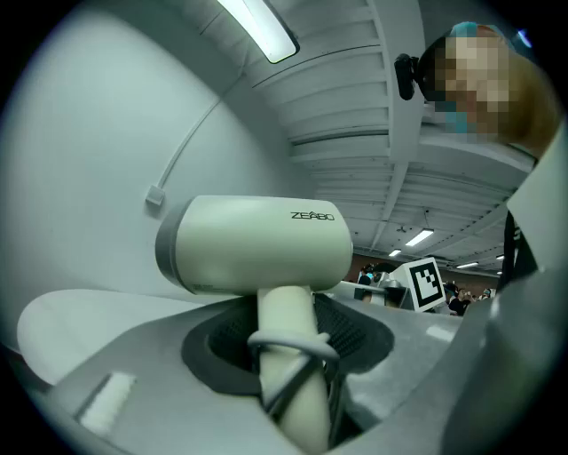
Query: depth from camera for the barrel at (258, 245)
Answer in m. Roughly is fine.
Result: 0.08 metres
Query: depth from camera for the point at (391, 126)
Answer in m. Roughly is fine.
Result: 0.76 metres
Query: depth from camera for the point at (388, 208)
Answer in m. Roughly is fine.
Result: 1.86 metres
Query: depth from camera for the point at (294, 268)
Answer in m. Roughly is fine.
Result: 0.09 metres
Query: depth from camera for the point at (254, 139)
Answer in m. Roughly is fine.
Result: 1.04 metres
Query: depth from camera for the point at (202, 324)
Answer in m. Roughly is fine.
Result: 0.06 metres
